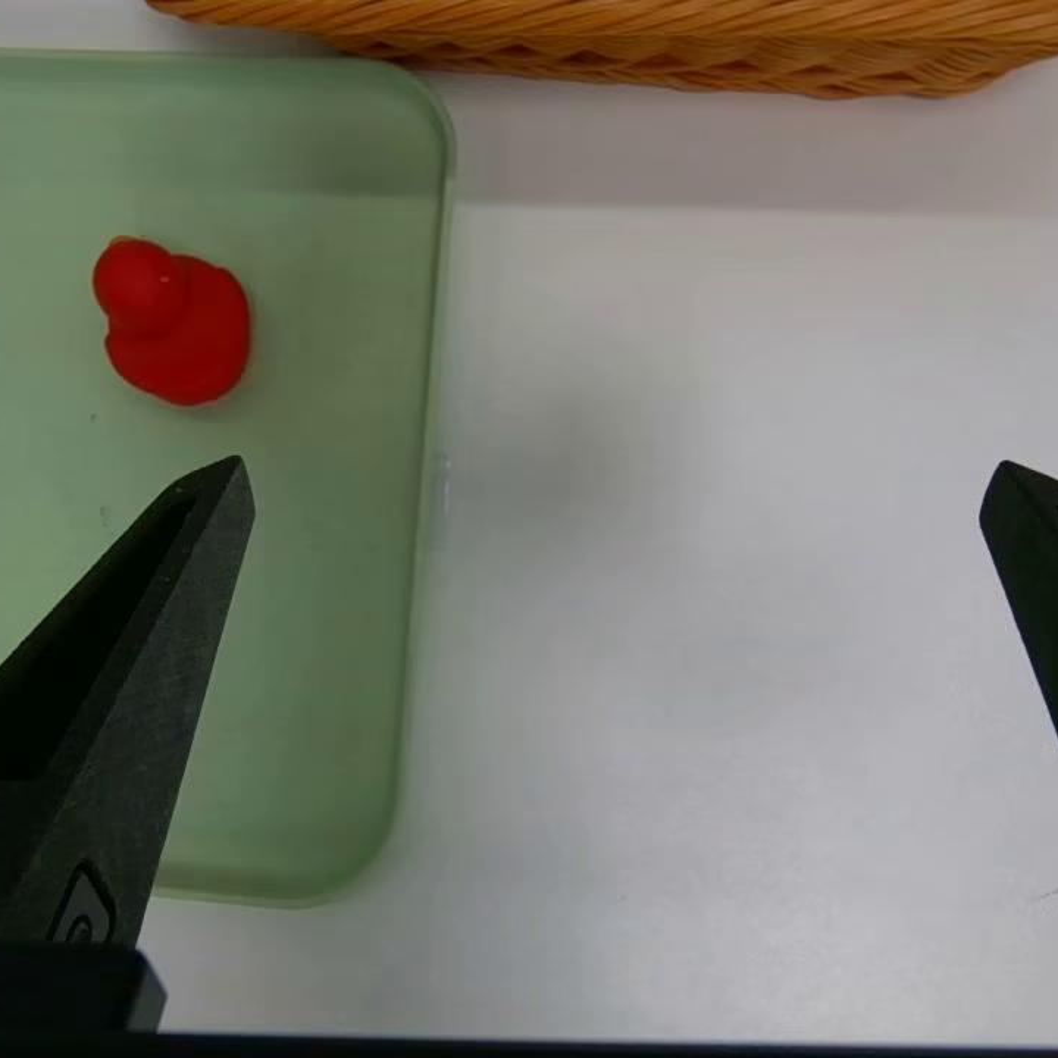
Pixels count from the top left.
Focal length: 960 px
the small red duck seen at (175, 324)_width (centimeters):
4.5
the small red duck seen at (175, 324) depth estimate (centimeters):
28.5
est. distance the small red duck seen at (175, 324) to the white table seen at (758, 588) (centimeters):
19.5
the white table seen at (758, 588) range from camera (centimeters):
29.8
